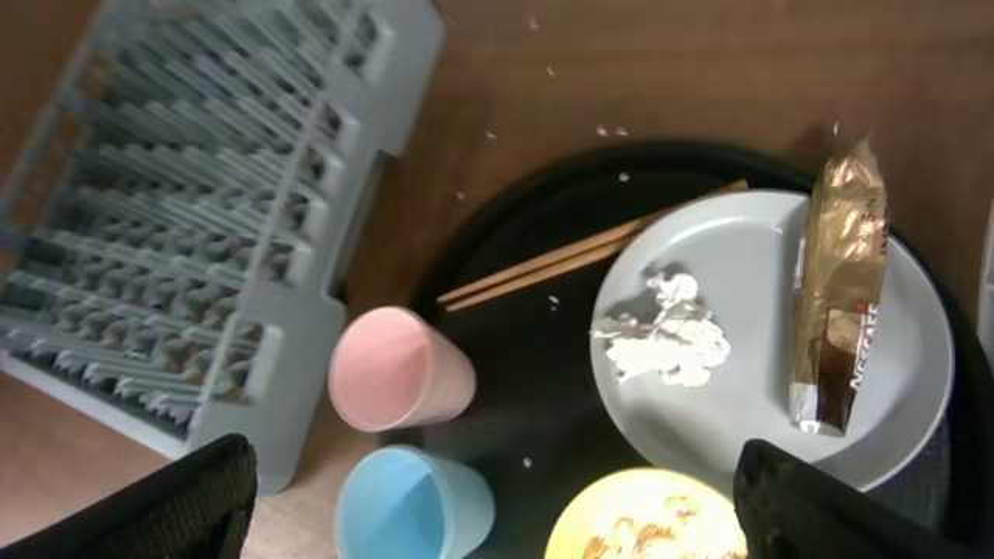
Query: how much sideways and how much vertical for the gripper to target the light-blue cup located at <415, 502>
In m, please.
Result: 0.052 metres to the left, 0.201 metres down
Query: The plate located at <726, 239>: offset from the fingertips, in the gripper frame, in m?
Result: 0.152 metres to the right, 0.043 metres down, 0.240 metres forward
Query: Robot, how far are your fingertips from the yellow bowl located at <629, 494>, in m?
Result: 0.212 metres
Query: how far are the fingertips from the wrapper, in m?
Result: 0.266 metres
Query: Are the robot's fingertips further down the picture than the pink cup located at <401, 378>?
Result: yes
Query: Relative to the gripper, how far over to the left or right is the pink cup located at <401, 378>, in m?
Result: 0.065 metres to the left
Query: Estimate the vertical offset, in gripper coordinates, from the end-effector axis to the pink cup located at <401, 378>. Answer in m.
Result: 0.139 metres down
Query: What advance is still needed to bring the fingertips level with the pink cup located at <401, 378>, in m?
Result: 0.220 metres
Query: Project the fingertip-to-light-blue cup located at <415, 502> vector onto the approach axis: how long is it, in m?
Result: 0.168 metres
